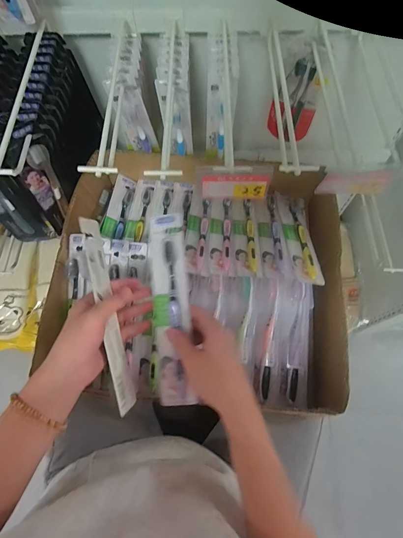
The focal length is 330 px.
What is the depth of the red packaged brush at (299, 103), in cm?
57.9
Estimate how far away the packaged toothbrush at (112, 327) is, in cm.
40.1
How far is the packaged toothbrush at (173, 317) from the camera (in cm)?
40.8
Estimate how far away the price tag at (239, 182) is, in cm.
35.4
